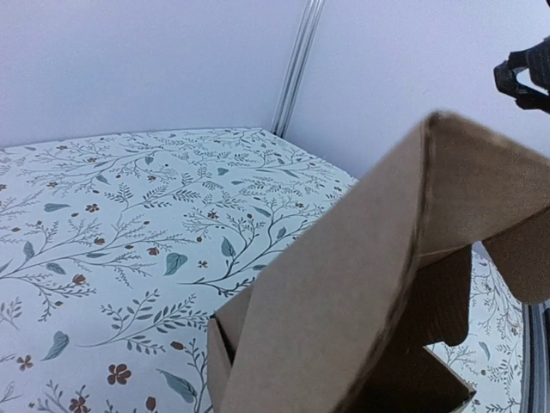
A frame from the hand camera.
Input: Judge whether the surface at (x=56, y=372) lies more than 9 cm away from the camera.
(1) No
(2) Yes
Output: (2) Yes
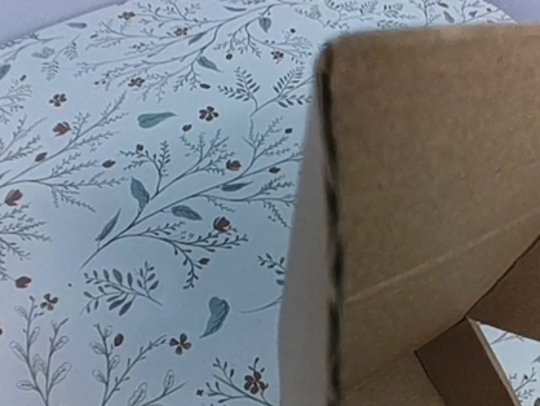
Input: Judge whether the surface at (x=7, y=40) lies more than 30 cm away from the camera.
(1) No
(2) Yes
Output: (2) Yes
